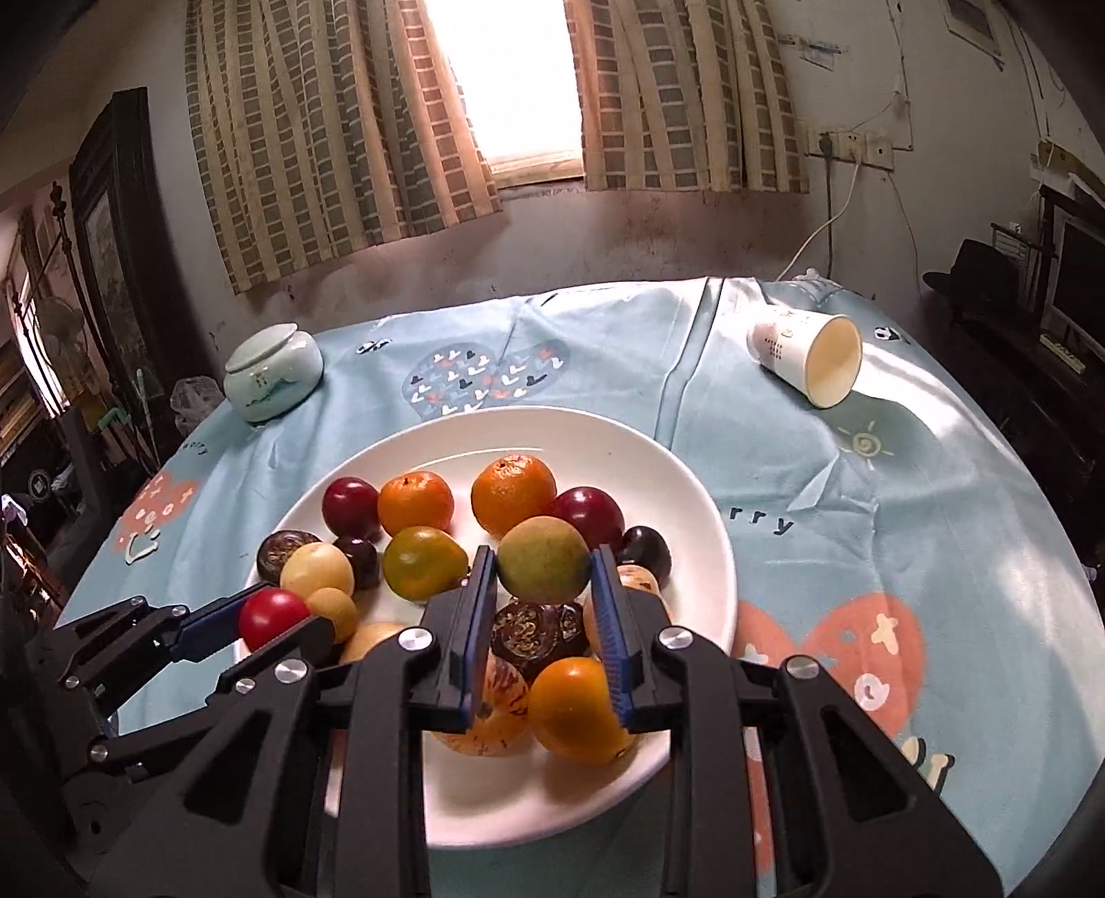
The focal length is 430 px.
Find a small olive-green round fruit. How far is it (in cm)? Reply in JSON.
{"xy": [543, 556], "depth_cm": 11.5}
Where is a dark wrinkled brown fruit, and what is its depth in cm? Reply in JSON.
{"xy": [277, 547], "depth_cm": 20.2}
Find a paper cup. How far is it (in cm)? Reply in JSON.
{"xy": [815, 350], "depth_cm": 24.8}
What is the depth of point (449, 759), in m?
0.138
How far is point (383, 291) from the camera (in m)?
1.042
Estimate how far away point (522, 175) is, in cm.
81.6
